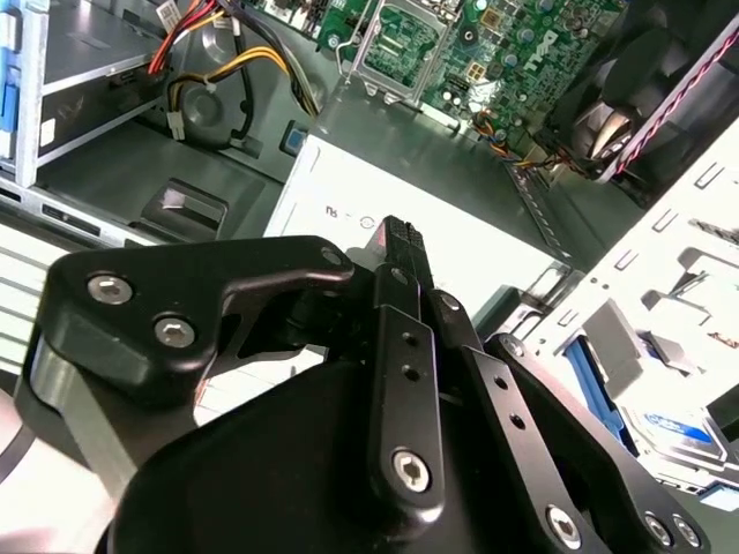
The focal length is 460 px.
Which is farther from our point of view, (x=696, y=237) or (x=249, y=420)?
(x=696, y=237)

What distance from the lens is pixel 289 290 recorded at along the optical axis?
4.10 inches

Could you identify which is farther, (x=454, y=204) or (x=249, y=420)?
(x=454, y=204)

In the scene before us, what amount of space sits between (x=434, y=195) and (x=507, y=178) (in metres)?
0.110

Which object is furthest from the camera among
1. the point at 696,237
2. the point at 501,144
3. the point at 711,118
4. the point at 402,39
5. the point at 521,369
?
the point at 696,237

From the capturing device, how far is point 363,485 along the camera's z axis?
62 mm

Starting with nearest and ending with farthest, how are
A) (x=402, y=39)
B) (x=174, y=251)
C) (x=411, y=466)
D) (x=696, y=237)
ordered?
(x=411, y=466)
(x=174, y=251)
(x=402, y=39)
(x=696, y=237)

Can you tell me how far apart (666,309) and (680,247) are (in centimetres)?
6.0

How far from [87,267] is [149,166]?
25.0 cm

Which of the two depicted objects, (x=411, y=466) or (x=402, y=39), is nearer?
(x=411, y=466)

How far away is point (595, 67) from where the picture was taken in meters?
0.242

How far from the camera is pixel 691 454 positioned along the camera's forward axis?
316mm

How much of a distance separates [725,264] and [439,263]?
0.304 metres

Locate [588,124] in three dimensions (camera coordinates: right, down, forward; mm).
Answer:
(116, -79, 239)

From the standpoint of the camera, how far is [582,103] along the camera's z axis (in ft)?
0.805

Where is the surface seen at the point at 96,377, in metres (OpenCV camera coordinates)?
(-0.041, 0.016, 0.068)

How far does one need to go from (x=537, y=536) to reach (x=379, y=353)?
0.124 ft

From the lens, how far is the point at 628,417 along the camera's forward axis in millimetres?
323

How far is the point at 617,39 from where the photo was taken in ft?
0.759

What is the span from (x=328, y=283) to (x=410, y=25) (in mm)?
242

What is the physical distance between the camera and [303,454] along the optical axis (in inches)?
2.67

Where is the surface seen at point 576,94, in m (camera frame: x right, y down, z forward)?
(0.115, -0.100, 0.250)

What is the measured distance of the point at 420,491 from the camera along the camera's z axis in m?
0.061
